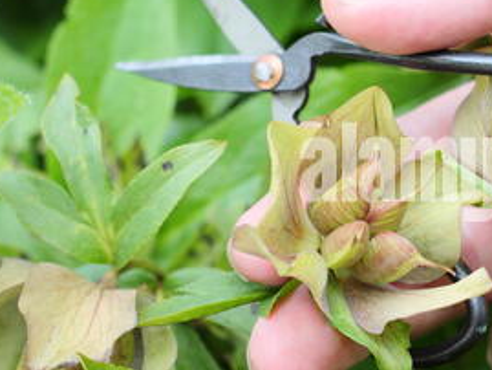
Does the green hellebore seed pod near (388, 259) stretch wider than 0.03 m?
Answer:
no
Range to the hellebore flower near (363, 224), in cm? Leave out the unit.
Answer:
45.9
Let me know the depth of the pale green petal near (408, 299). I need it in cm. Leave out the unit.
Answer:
46.1
